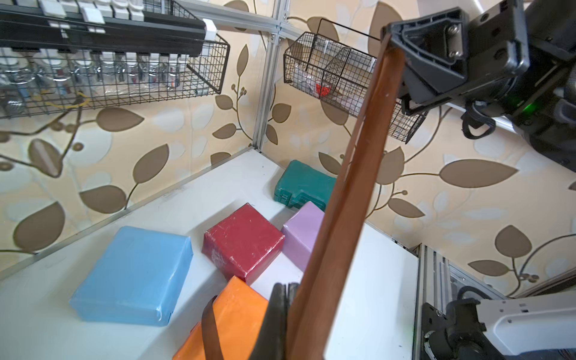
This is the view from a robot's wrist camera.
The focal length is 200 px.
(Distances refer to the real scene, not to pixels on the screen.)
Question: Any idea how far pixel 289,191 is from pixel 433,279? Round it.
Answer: approx. 49 cm

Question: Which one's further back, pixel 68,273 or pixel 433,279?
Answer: pixel 433,279

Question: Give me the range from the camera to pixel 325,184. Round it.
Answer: approx. 70 cm

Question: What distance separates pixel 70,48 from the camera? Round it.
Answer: approx. 21 cm

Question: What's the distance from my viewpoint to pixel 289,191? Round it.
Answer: approx. 63 cm

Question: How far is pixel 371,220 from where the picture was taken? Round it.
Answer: approx. 76 cm

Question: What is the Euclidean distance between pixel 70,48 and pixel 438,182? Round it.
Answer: approx. 79 cm

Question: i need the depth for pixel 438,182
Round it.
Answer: approx. 60 cm

